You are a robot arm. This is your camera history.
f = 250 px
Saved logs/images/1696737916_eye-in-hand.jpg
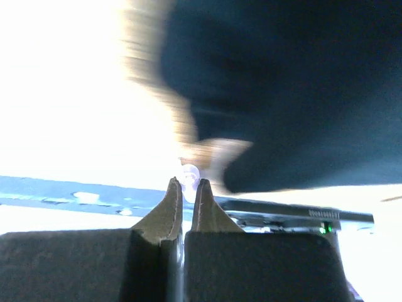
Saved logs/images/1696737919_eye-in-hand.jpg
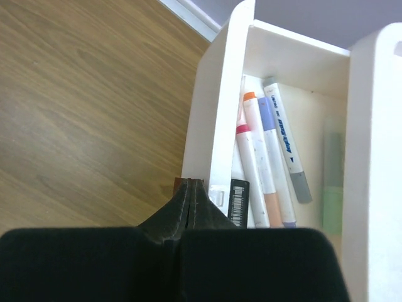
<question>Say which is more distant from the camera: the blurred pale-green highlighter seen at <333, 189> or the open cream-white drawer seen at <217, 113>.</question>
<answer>the blurred pale-green highlighter</answer>
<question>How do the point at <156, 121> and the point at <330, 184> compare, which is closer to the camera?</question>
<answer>the point at <330, 184></answer>
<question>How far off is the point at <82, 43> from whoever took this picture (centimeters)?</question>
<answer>33.8 cm</answer>
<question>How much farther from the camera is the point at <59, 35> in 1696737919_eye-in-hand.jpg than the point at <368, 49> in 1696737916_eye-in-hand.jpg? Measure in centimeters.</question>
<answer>26.8 cm</answer>
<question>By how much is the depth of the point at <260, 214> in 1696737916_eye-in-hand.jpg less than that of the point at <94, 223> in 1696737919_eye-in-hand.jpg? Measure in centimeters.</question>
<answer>9.8 cm</answer>
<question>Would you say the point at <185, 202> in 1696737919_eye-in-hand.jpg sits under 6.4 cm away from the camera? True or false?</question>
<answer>false</answer>
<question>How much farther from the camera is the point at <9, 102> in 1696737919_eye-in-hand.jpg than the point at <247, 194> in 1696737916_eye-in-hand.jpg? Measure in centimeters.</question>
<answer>10.9 cm</answer>
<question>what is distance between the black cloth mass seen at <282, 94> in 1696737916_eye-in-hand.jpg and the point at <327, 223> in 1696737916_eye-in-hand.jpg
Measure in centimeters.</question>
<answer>19.9 cm</answer>
